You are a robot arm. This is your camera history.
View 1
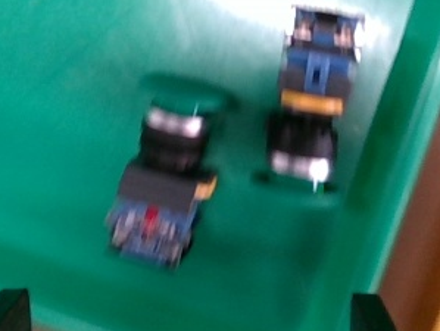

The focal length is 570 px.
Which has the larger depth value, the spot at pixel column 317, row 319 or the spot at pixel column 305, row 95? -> The spot at pixel column 317, row 319
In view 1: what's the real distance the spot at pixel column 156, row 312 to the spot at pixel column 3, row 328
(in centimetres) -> About 14 cm
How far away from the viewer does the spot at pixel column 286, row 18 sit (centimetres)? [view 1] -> About 25 cm
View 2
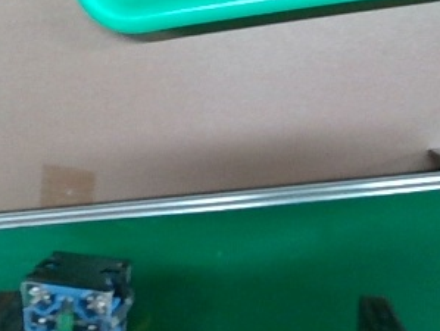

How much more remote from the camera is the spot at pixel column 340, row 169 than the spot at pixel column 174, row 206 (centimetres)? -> About 5 cm
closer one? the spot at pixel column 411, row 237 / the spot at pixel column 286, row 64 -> The spot at pixel column 411, row 237
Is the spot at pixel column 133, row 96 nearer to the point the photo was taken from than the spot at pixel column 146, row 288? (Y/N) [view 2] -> N
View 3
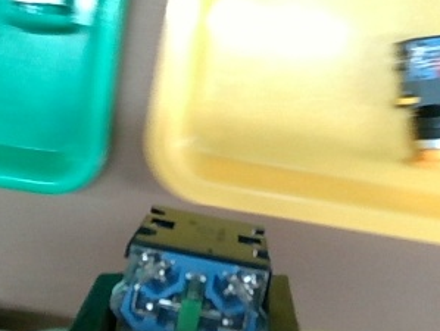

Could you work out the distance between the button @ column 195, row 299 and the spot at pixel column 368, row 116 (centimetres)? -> About 25 cm
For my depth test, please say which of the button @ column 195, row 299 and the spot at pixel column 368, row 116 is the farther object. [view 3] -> The spot at pixel column 368, row 116
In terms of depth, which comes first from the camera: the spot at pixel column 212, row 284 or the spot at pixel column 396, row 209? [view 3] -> The spot at pixel column 212, row 284
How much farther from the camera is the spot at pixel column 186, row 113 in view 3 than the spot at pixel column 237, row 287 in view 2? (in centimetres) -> 11 cm
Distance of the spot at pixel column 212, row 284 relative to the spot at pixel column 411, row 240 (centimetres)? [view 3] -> About 26 cm
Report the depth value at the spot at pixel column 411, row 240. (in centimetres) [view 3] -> About 37 cm
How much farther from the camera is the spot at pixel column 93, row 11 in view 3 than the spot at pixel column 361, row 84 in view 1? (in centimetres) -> 9 cm
